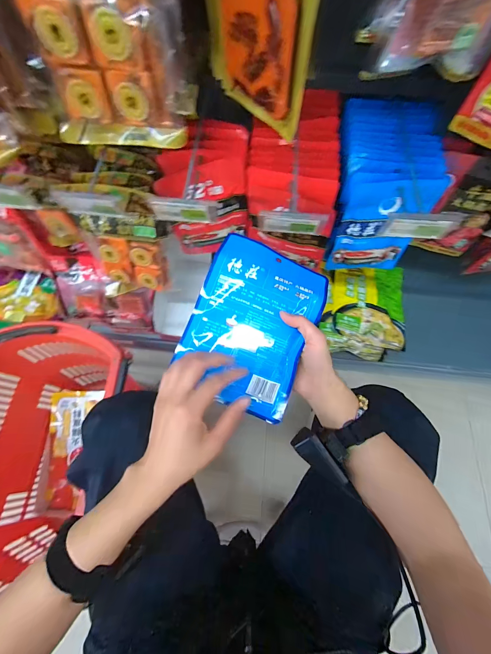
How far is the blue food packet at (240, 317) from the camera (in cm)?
37.2
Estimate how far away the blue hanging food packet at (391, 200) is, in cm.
53.5
